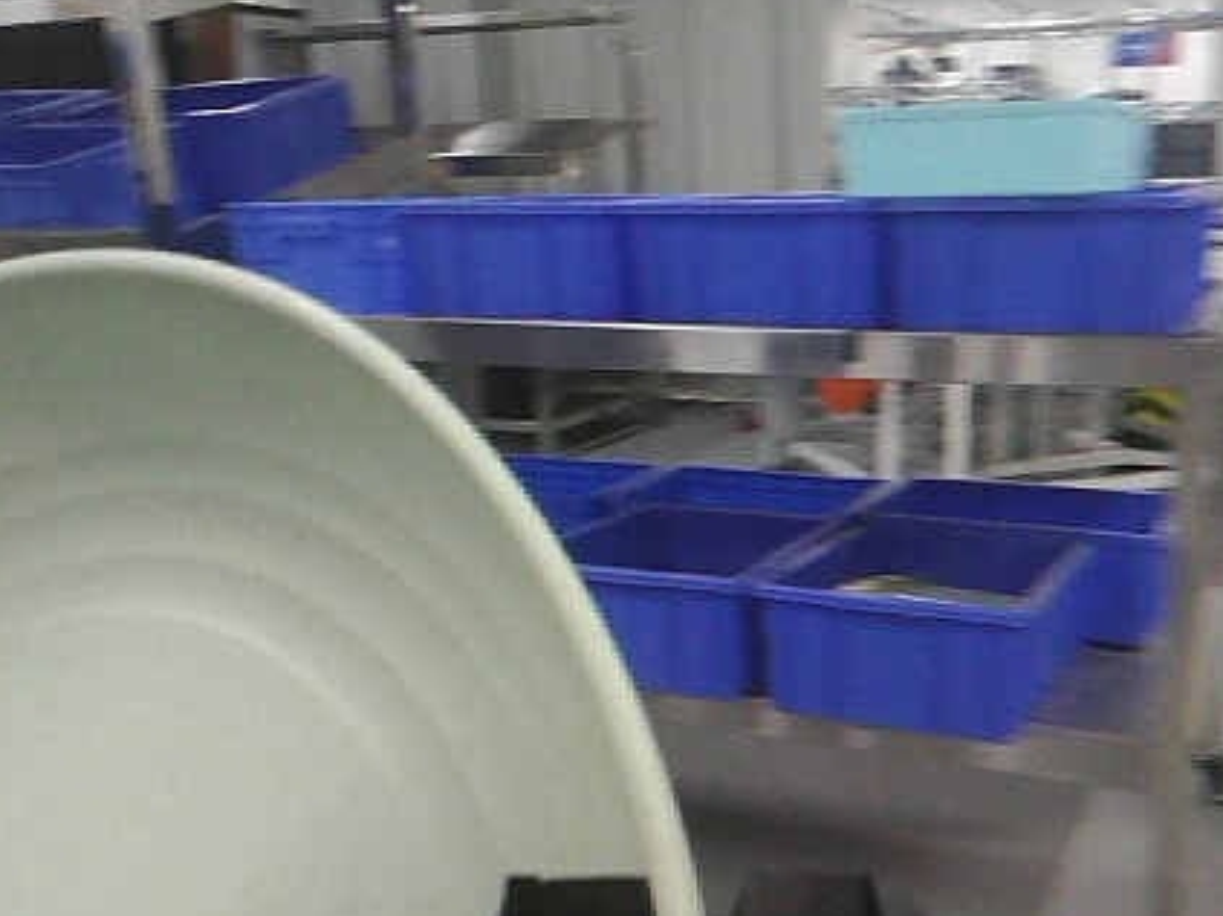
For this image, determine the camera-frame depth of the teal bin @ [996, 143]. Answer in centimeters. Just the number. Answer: 150
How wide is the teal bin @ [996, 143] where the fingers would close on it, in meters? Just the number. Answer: 0.10
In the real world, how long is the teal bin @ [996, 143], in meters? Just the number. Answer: 0.33
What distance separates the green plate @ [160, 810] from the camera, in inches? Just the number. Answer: 6
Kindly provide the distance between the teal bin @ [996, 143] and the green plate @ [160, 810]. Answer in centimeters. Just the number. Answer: 148
